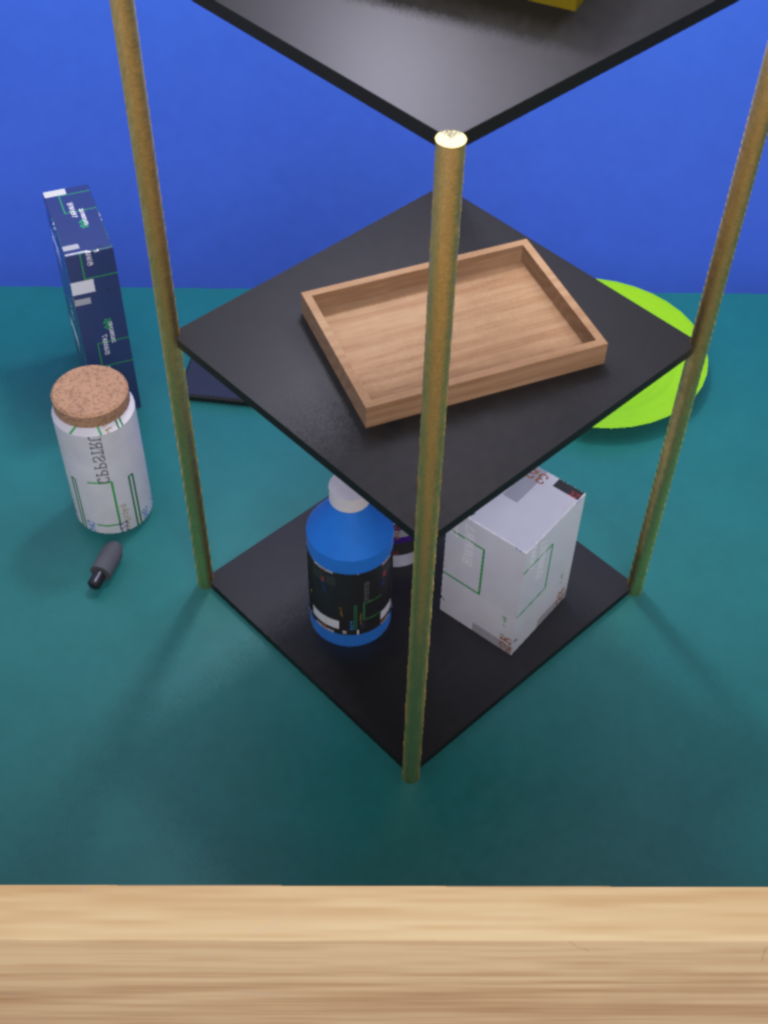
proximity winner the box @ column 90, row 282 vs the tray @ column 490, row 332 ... the tray
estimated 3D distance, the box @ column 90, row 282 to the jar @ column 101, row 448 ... 0.158 m
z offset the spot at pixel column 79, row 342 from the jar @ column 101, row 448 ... 0.153 m
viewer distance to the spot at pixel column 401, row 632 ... 1.003 m
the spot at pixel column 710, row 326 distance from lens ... 0.825 m
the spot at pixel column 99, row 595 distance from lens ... 1.032 m
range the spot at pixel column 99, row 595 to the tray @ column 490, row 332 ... 0.404 m
